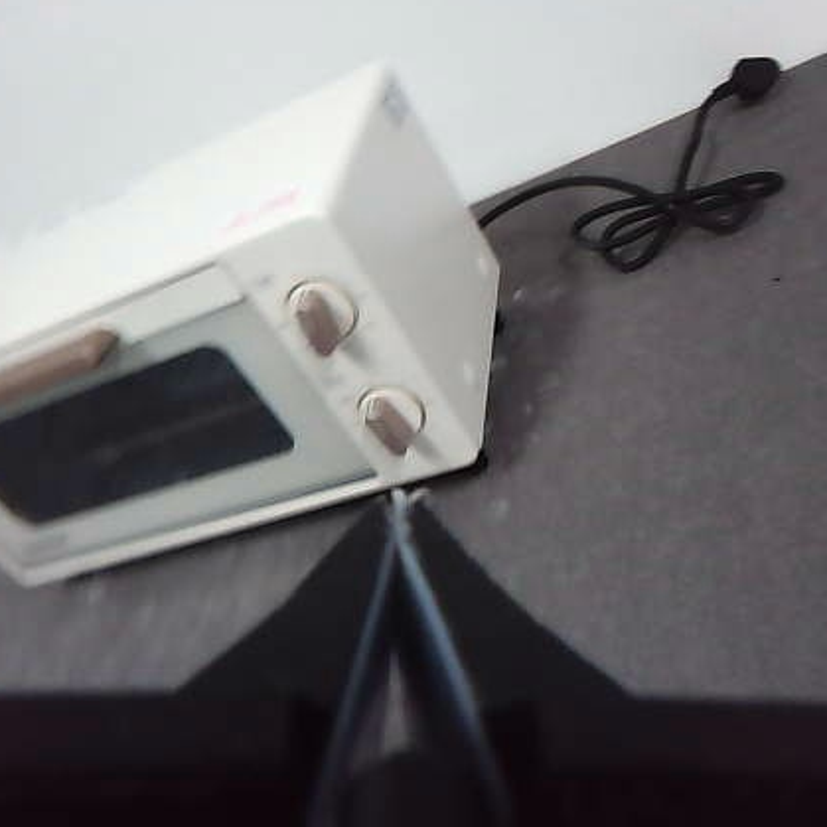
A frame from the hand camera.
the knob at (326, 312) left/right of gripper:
left
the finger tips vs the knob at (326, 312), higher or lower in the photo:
lower
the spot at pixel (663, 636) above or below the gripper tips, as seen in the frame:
below
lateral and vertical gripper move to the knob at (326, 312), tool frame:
left 3.6 centimeters / down 7.1 centimeters
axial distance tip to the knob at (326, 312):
30.5 centimeters
